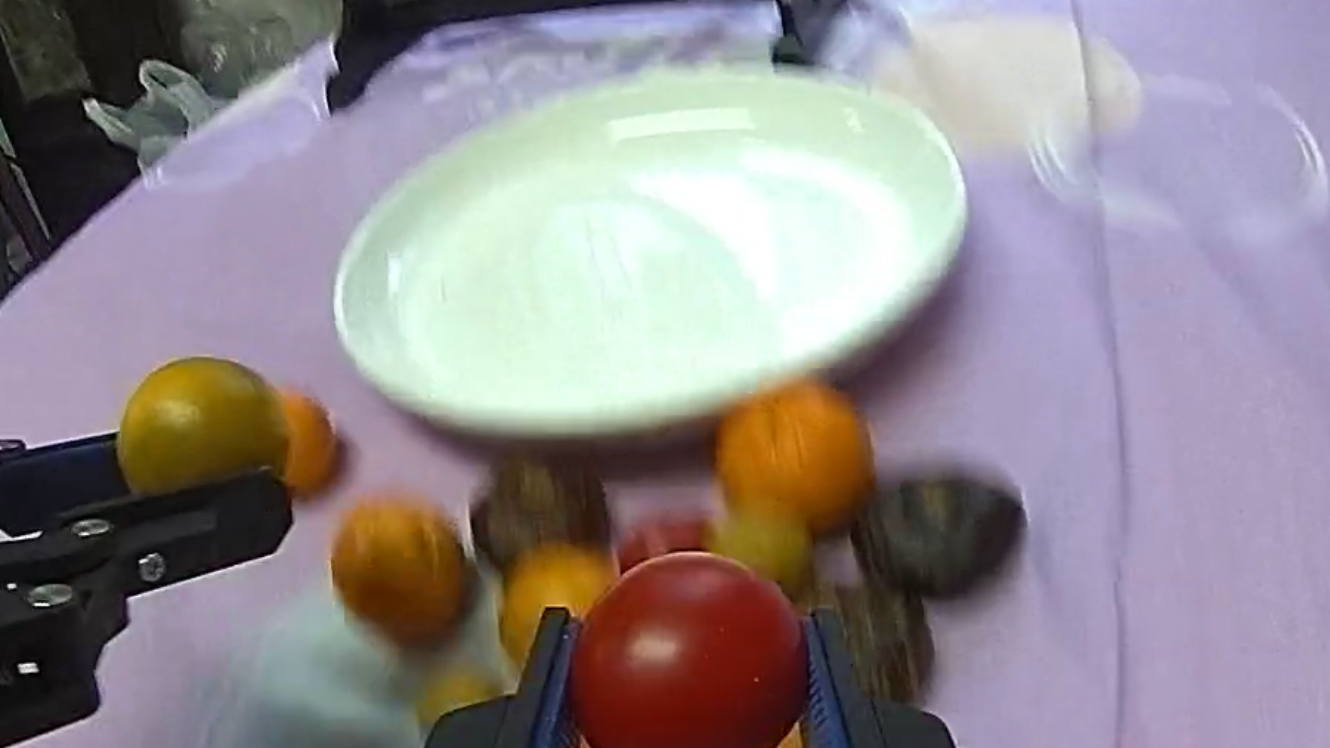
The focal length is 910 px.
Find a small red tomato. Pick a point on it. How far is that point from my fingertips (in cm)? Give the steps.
Where the fingertips would meet: at (699, 657), depth ≈ 12.9 cm
Small red tomato: at (674, 529), depth ≈ 24.7 cm
Ahead = object depth − fingertip depth = 24.7 − 12.9 = 11.8 cm
Right of the fingertips ≈ -0.6 cm
Down from the fingertips ≈ -0.3 cm
Straight-line distance = √(ahead² + right² + down²) = √(11.8² + (-0.6)² + (-0.3)²) = 11.8 cm
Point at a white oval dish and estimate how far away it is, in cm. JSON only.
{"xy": [650, 249], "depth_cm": 38.0}
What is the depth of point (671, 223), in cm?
39.2
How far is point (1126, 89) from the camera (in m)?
0.410
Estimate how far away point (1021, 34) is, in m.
0.468
